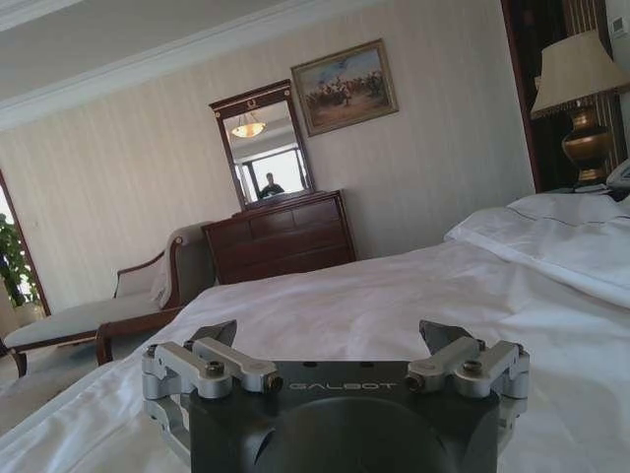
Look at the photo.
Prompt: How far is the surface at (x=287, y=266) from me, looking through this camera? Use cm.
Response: 306.6 cm.

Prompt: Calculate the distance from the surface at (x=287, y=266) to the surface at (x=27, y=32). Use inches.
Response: Around 97.2 in.

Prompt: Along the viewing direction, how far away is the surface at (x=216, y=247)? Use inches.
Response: About 123.5 in from the camera.

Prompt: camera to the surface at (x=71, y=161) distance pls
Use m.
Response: Close to 3.724 m.

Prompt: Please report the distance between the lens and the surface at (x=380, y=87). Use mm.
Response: The camera is 3221 mm from the surface at (x=380, y=87).

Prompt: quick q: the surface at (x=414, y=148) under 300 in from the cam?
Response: yes

